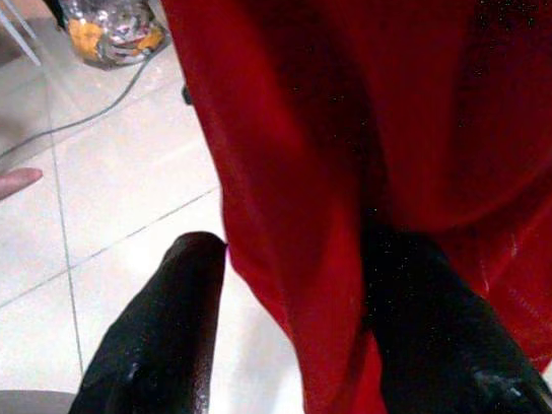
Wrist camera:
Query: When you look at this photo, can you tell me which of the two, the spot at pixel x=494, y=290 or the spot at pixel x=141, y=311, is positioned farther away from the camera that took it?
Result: The spot at pixel x=494, y=290 is more distant.
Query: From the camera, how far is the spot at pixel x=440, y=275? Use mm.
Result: It's roughly 68 mm from the lens.
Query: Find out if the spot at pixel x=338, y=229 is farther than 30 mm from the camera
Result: Yep.
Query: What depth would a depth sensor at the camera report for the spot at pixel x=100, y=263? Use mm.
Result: Roughly 925 mm from the viewpoint.
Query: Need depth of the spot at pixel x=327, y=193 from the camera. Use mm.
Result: It's roughly 67 mm from the lens.
